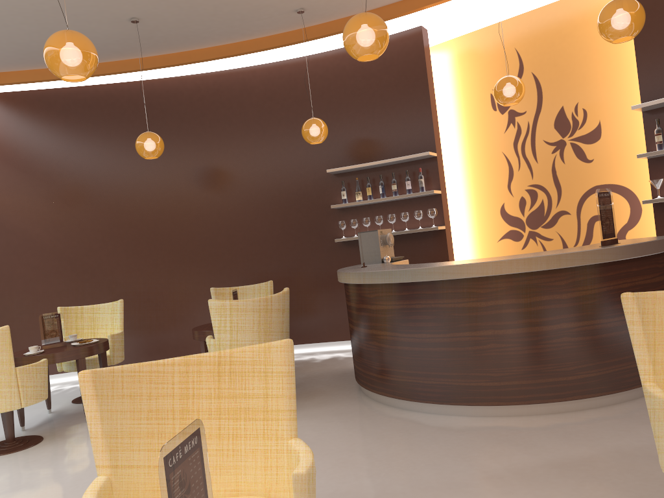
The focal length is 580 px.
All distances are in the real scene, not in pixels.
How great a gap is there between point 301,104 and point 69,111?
3.04m

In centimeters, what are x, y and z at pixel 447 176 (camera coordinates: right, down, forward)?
(152, -97, 762)

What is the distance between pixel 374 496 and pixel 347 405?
1758 mm

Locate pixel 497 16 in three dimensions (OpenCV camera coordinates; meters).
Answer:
(2.01, -2.84, 7.02)

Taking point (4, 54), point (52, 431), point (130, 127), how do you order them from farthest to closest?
1. point (130, 127)
2. point (4, 54)
3. point (52, 431)

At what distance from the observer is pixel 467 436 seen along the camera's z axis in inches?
147

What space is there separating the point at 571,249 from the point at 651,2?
9.01 feet

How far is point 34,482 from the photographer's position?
3.84 m

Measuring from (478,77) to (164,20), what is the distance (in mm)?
3810

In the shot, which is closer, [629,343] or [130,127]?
[629,343]

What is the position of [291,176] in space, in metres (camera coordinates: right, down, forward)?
(-0.53, -0.94, 7.48)

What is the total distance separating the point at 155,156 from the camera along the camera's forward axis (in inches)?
242

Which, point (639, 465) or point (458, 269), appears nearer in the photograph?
point (639, 465)

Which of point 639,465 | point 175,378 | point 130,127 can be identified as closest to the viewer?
point 175,378

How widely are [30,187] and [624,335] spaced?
7000 millimetres

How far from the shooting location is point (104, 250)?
755 cm

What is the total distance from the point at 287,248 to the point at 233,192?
1.03 meters

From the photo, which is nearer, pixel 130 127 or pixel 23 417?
pixel 23 417

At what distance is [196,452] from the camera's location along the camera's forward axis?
114 cm

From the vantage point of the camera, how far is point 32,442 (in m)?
4.75

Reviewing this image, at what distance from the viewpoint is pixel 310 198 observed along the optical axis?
24.4 feet

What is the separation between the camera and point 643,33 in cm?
534

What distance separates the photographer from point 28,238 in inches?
293
